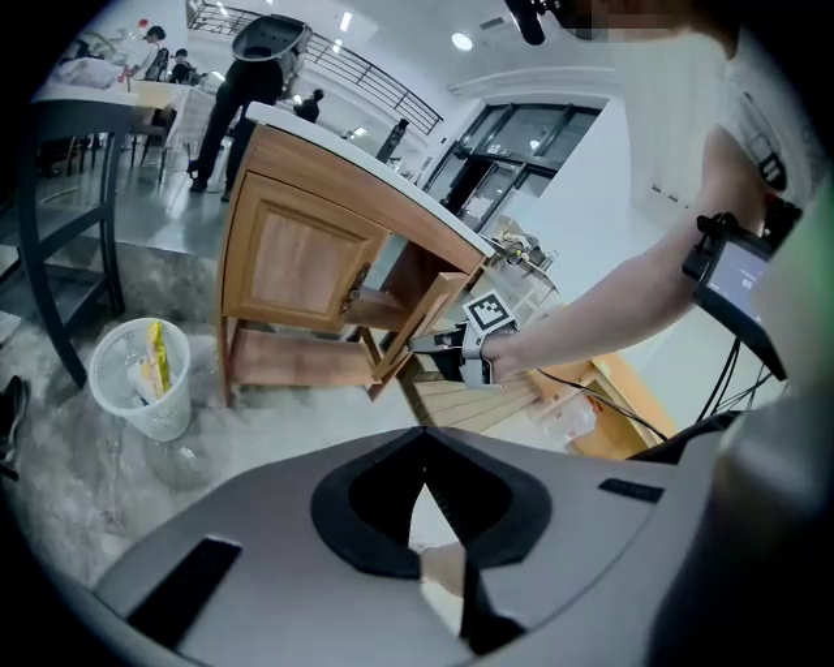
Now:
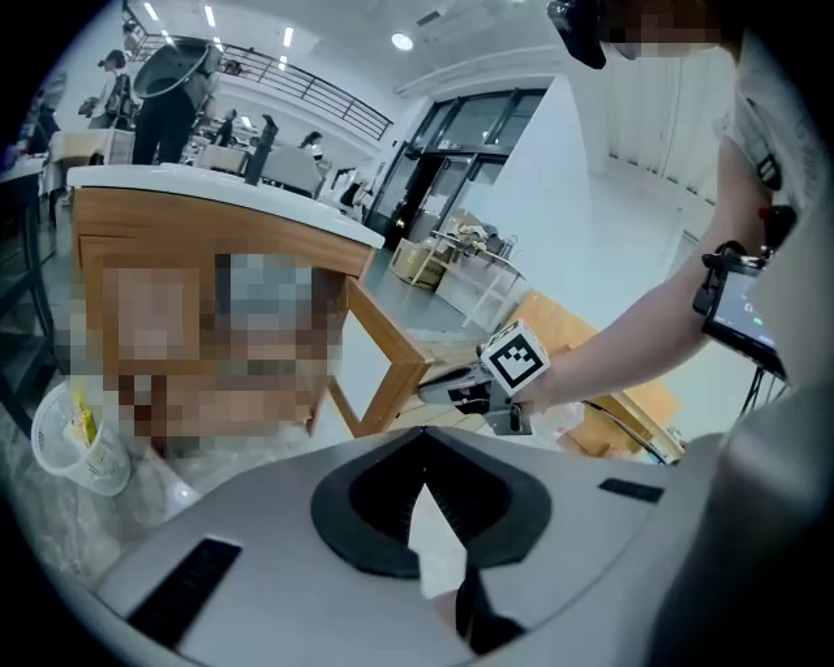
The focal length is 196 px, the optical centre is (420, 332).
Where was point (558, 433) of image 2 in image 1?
[569, 437]
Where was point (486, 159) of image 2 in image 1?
[534, 170]
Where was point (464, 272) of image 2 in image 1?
[501, 278]
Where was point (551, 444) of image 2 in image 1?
[559, 447]
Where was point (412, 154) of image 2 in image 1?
[460, 153]
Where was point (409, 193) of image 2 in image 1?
[453, 192]
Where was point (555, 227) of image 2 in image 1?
[592, 248]
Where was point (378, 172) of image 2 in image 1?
[424, 166]
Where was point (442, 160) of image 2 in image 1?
[490, 165]
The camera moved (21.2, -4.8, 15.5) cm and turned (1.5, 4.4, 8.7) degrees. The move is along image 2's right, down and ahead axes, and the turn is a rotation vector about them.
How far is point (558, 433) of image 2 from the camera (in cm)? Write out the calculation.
In image 1: (569, 437)
Lens distortion: too large to triangulate
Depth by eye ≈ 125.8 cm
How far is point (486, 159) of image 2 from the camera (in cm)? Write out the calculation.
In image 1: (534, 170)
Lens distortion: too large to triangulate
Depth by eye ≈ 274.0 cm
